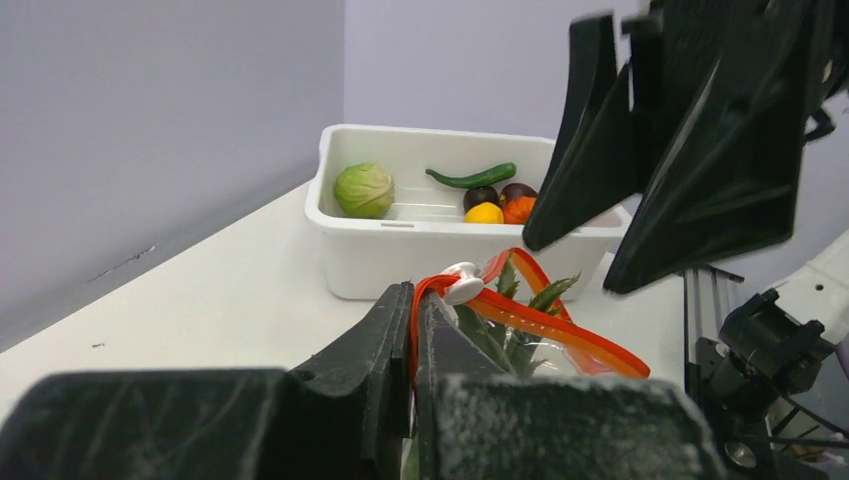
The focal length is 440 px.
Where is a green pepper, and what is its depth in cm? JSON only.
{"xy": [503, 172], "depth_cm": 78.1}
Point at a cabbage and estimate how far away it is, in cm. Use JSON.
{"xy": [363, 189], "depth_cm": 69.5}
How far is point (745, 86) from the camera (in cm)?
15.8
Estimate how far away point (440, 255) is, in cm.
53.6
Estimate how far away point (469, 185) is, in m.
0.785
